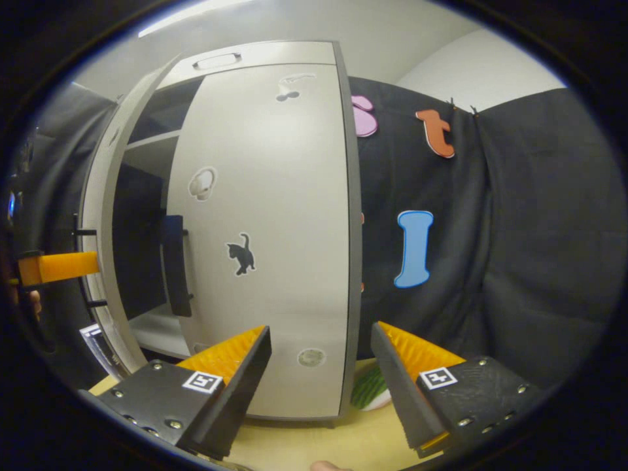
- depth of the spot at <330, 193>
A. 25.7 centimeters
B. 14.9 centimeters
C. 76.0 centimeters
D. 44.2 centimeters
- A
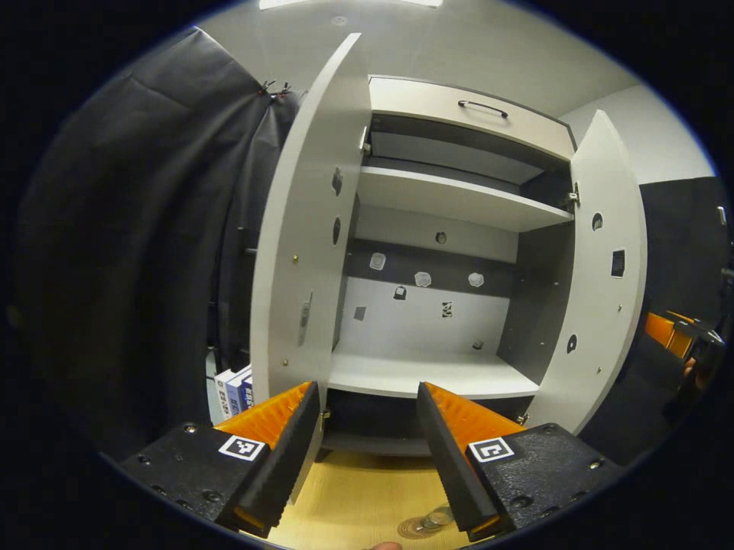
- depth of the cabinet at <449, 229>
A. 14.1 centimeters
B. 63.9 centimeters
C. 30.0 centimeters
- B
